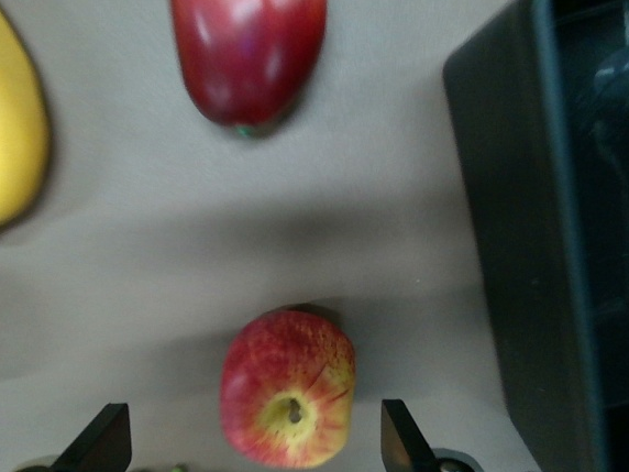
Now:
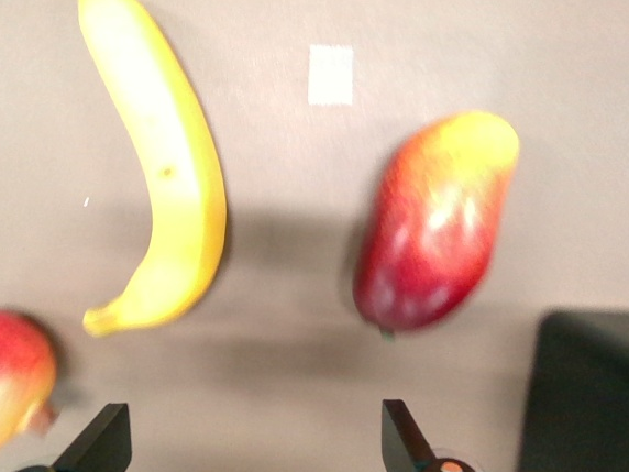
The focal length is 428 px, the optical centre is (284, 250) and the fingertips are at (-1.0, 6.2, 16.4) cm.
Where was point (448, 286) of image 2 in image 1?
[279, 42]
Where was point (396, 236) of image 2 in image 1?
[197, 25]
